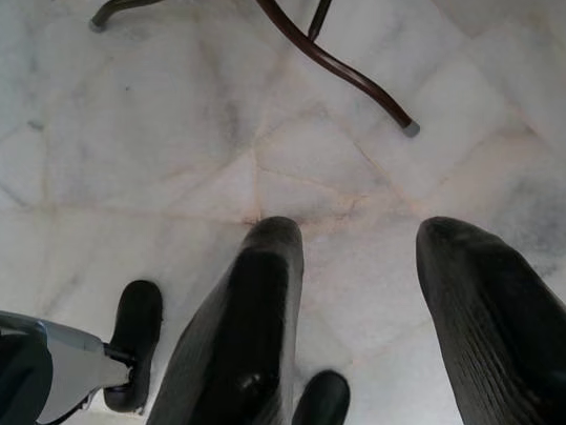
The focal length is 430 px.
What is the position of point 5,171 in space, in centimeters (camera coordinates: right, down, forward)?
(-50.2, -7.3, 78.7)

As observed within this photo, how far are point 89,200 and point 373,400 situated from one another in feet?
1.89

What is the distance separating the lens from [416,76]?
0.75m

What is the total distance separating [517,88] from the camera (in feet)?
2.43

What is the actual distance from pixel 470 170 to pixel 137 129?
0.59 m

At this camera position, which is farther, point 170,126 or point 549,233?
point 170,126

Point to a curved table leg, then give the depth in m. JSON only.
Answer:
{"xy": [313, 45], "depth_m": 0.624}

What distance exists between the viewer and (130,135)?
775 mm

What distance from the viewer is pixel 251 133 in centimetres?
75.0

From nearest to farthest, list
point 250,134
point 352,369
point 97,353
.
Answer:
point 97,353
point 352,369
point 250,134

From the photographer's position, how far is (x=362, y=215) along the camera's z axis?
27.48 inches

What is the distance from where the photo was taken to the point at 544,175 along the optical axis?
68.6 centimetres

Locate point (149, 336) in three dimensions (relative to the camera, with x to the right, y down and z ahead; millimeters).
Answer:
(-205, 190, 664)

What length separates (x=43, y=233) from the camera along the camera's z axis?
750 millimetres

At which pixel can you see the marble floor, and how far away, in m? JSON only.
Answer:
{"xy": [313, 157], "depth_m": 0.729}

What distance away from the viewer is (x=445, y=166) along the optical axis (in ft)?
2.31

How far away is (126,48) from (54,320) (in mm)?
512

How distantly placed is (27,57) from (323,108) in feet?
1.97

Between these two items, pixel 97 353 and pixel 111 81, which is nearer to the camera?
pixel 97 353
